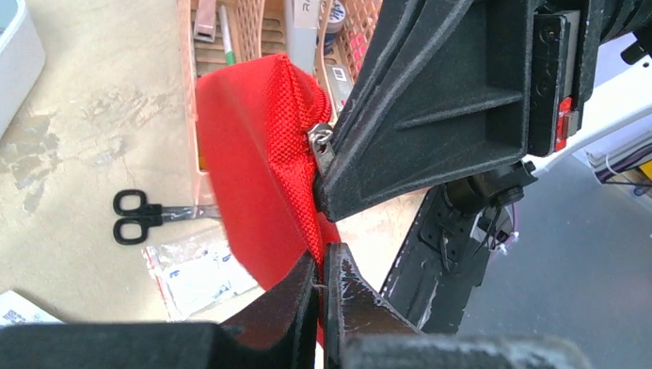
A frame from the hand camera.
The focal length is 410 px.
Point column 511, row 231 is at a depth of 0.60 metres.
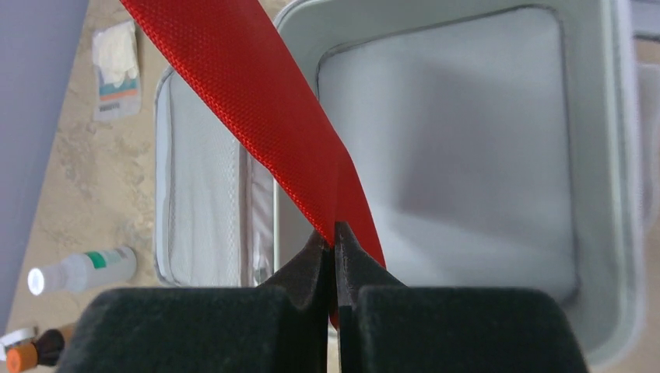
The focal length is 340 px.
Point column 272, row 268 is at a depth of 0.26 metres.
